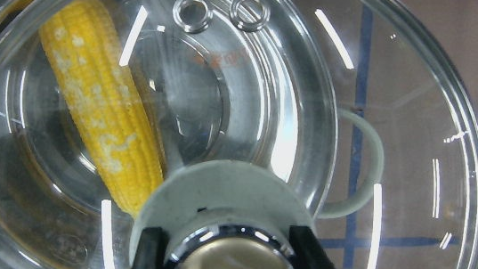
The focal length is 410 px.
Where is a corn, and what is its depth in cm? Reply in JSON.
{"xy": [79, 36], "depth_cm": 24.6}
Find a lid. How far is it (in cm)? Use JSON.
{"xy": [309, 106], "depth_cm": 25.8}
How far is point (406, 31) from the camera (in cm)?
18.3
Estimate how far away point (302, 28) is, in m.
0.231
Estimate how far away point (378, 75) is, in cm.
34.3
